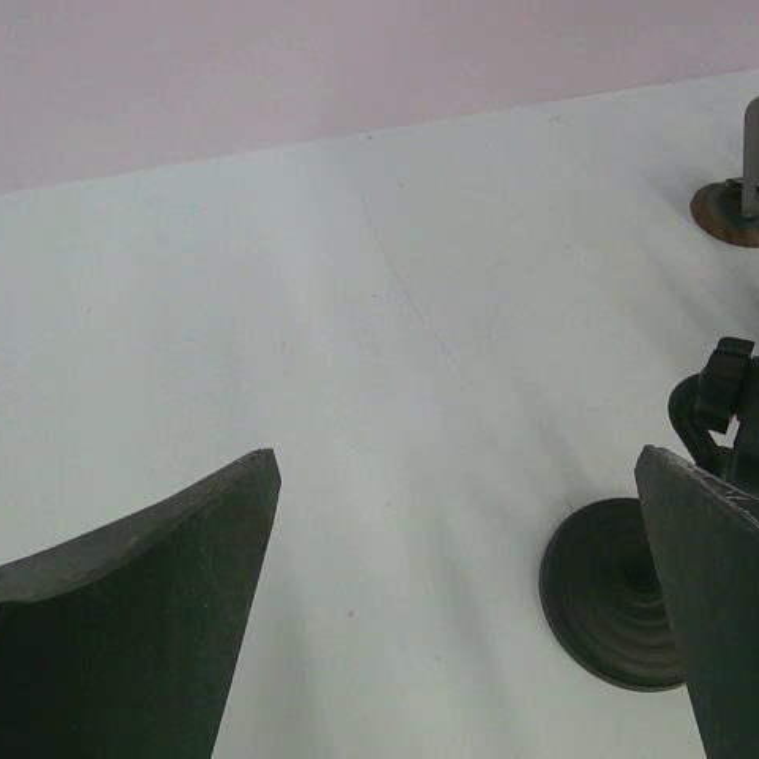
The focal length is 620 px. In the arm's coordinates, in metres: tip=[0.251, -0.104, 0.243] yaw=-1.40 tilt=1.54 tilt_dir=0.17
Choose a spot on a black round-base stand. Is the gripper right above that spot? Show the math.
Black round-base stand: at (603, 600)
Where the gripper would land: (451, 681)
Offset right in the picture: about 0.088 m
Offset up in the picture: about 0.043 m
Picture right, in the arm's axes = (cos(yaw), sin(yaw)) = (cos(-1.40), sin(-1.40)) = (0.170, -0.985)
Picture up, in the arm's axes = (-sin(yaw), cos(yaw)) = (0.985, 0.170)
Move = offset right * picture right + offset up * picture up = 0.088 * (0.170, -0.985) + 0.043 * (0.985, 0.170) = (0.057, -0.079) m
New position = tip + move = (0.251, -0.104) + (0.057, -0.079) = (0.308, -0.183) m
Length of the move = sqrt(0.057^2 + (-0.079)^2) = 0.097 m
Lined up (within 0.02 m)? 0.097 >= 0.02, so no
